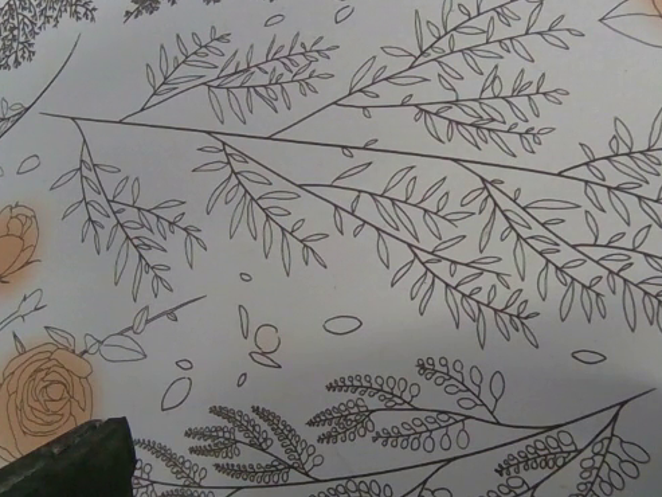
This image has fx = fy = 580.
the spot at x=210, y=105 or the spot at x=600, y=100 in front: the spot at x=600, y=100
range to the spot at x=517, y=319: 10.6 cm
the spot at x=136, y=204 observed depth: 13.9 cm
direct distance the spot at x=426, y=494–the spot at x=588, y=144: 7.3 cm
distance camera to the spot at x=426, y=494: 10.7 cm
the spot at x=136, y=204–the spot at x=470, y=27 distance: 8.5 cm
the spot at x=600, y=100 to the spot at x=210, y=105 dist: 8.5 cm
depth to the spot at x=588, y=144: 10.7 cm
